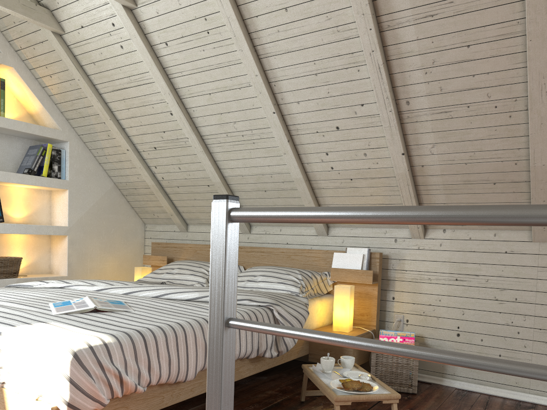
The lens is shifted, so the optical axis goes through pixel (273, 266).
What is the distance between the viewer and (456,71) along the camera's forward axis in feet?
6.24

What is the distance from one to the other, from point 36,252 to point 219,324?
3.05 metres

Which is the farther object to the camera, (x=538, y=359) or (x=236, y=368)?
(x=538, y=359)

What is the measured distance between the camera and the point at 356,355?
97.8 inches

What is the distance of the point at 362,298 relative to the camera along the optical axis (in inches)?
107

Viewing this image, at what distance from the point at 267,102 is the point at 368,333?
1.34 m

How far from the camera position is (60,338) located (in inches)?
53.9

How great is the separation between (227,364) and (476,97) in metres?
1.74

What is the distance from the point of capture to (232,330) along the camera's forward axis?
2.45ft

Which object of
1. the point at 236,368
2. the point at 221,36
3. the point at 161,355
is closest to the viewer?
the point at 161,355

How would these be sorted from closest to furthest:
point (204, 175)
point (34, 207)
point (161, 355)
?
1. point (161, 355)
2. point (204, 175)
3. point (34, 207)

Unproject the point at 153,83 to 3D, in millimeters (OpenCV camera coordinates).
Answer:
(-675, -1030, 2643)

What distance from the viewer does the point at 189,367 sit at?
1.70m

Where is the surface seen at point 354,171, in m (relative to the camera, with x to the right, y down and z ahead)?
(0.43, -0.51, 2.52)

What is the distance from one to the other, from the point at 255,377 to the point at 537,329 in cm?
146

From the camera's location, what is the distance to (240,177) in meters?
2.94

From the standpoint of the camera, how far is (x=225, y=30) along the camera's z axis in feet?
7.21

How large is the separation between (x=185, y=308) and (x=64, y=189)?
74.6 inches

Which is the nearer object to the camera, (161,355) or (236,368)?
(161,355)

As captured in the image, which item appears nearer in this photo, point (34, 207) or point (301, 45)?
point (301, 45)

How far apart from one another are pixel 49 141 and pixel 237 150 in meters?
1.47

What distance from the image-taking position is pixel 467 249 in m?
2.50

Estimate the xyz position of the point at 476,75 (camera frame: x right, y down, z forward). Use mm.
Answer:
(813, -765, 1879)
